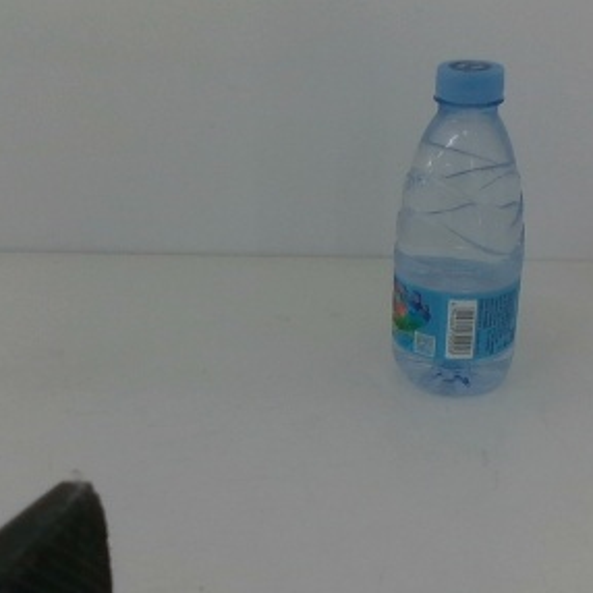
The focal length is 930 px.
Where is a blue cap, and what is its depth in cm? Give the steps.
Pixel: (467, 83)
Edges: (436, 82), (502, 82)
Size in pixels = 502 - 436 = 66 px
Actual size ≈ 3.0 cm
Depth = focal length · actual size / size in pixels = 930 · 3.0 / 66 = 42.3 cm
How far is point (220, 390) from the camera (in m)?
0.491
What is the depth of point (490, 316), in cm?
45.7
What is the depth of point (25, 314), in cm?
56.7
